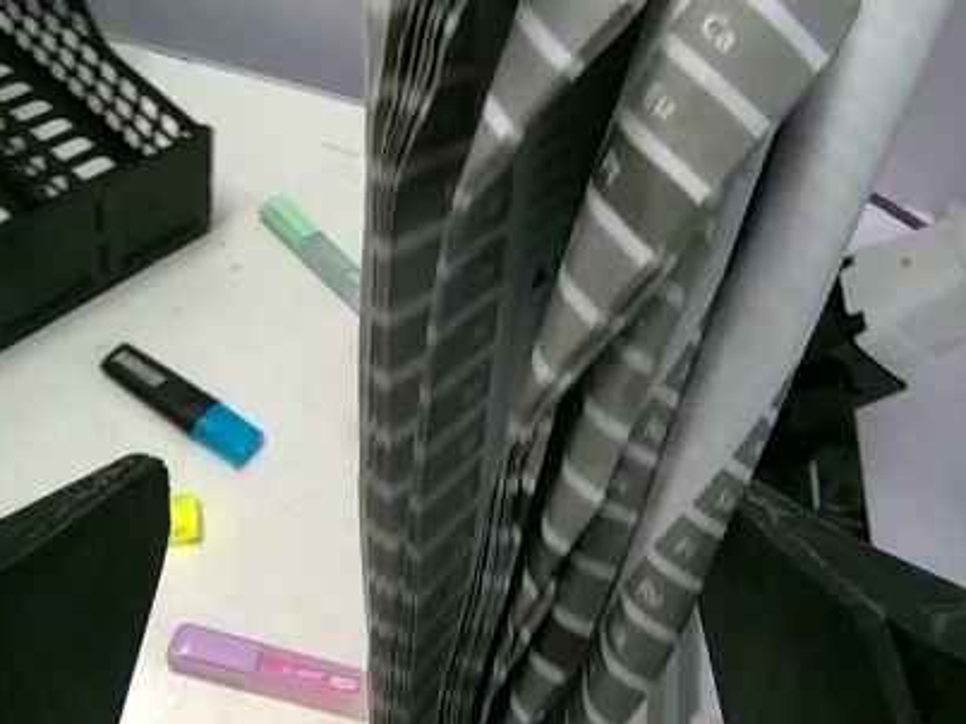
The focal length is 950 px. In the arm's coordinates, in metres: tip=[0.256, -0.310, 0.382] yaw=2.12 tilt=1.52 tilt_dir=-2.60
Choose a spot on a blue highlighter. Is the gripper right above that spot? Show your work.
Blue highlighter: pixel (204, 418)
Spot straight below the gripper: (422, 479)
Offset right in the image ~ -0.066 m
Offset up in the image ~ 0.231 m
Image right, in the arm's axes = (cos(yaw), sin(yaw)) = (cos(2.12), sin(2.12)) = (-0.522, 0.853)
Image up, in the arm's axes = (-sin(yaw), cos(yaw)) = (-0.853, -0.522)
Move = offset right * image right + offset up * image up = -0.066 * (-0.522, 0.853) + 0.231 * (-0.853, -0.522) = (-0.163, -0.177) m
Goal = tip + move = (0.256, -0.310) + (-0.163, -0.177) = (0.093, -0.487) m
Length of the move = sqrt((-0.163)**2 + (-0.177)**2) = 0.241 m
Lined up (within 0.02 m)? 0.241 >= 0.02, so no
